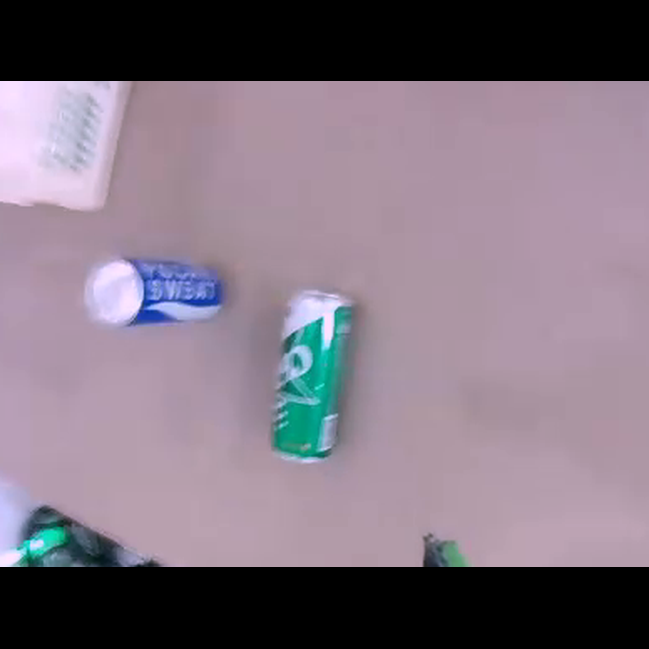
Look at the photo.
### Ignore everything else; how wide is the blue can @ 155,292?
~1.9 inches

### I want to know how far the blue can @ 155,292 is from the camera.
~16.9 inches

